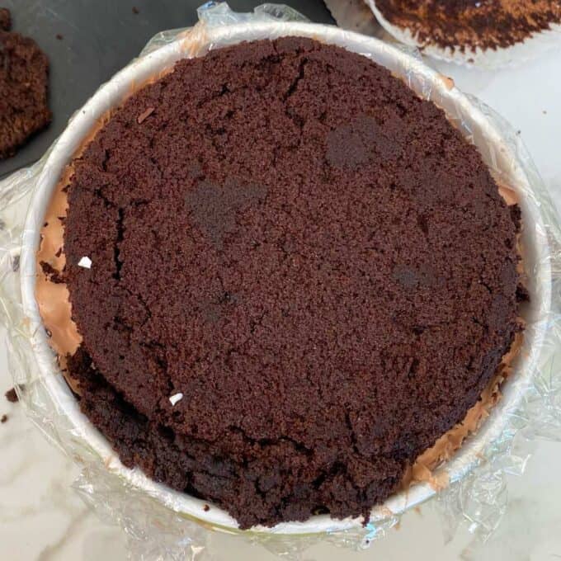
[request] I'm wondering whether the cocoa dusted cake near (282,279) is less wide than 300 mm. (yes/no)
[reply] yes
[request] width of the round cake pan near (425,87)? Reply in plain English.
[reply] That'd be about 209 mm.
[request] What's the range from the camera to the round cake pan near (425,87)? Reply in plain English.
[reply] About 400 mm from the camera.
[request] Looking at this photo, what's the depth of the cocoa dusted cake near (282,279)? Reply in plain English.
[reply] About 365 mm.
